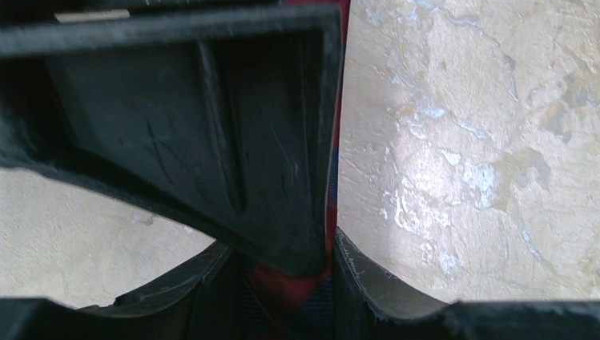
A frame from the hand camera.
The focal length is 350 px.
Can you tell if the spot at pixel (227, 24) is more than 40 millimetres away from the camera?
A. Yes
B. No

A. Yes

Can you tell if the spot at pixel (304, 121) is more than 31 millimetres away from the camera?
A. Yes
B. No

A. Yes

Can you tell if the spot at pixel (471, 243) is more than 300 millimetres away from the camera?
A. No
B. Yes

A. No

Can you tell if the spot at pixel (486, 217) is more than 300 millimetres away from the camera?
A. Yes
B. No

B. No

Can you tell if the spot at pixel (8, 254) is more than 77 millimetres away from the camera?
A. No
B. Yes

B. Yes

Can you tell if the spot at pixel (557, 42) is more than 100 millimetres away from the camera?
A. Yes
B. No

A. Yes

